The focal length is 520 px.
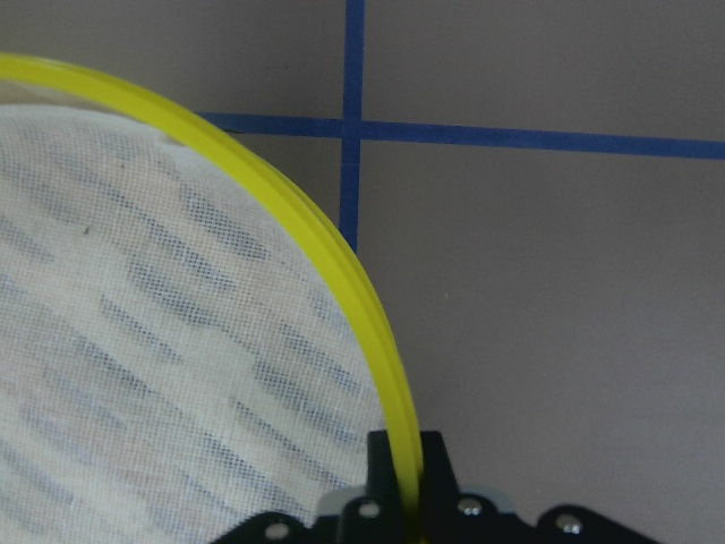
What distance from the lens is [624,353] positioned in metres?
0.294

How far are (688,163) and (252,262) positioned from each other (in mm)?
257

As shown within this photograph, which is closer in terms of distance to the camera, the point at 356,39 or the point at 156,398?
the point at 156,398

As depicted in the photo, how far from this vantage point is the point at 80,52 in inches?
10.86

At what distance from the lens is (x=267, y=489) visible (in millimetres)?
165

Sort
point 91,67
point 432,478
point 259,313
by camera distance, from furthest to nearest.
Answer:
point 91,67 > point 259,313 > point 432,478

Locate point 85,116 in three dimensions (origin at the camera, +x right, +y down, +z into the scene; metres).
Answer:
(-0.083, -0.045, 0.153)

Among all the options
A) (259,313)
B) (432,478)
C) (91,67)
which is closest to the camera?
(432,478)

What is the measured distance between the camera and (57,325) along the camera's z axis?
16.9cm

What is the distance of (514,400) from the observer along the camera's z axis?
29.2 cm

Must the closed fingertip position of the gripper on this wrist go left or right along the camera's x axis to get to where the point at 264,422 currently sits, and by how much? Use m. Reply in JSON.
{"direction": "left", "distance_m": 0.043}

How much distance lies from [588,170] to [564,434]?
14.8 cm

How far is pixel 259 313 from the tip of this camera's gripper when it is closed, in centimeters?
6.4

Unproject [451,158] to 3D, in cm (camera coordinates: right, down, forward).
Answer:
(4.5, -6.0, 28.6)

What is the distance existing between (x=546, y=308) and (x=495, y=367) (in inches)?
1.71

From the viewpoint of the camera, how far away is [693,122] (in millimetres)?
291

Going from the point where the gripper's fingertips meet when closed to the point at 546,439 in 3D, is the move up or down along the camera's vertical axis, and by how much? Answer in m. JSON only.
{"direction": "down", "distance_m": 0.036}

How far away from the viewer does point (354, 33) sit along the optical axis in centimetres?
28.1

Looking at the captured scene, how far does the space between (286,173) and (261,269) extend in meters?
0.133

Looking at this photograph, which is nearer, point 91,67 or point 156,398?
point 156,398

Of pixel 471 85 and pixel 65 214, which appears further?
pixel 471 85

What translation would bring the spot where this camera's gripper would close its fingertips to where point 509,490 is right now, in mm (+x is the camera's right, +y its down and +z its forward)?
(68, 65, 134)

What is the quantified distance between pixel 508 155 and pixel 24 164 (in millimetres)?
224

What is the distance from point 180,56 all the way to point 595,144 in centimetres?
23.0

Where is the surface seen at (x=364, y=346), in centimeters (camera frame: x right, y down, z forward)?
(-0.1, 2.0, 13.2)

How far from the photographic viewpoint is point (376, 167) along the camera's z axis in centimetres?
28.5

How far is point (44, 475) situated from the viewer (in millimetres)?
170
